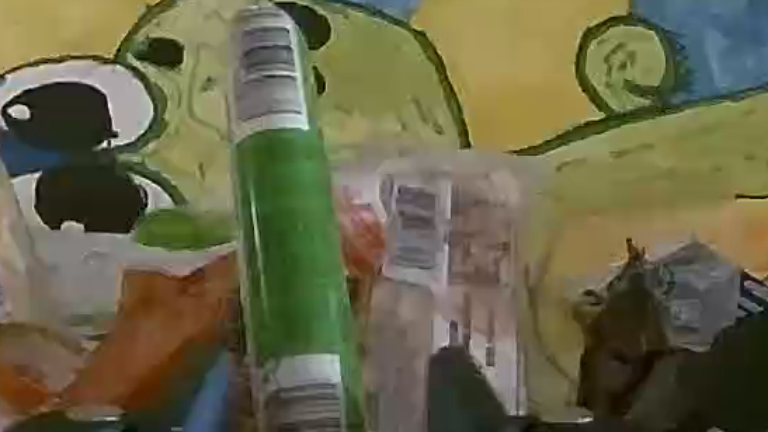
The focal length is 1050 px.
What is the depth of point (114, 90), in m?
0.310
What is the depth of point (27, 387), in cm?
17.8
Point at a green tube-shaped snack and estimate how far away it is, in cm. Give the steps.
Location: (282, 181)
Opposite edges: (247, 335), (353, 326)
Span in the image = √((353 − 247)² + (335 − 326)²) = 106 px
Real span ≈ 1.8 cm
Depth = focal length × real span / span in the image = 1050 × 1.8 / 106 = 17.8 cm
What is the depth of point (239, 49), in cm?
20.9
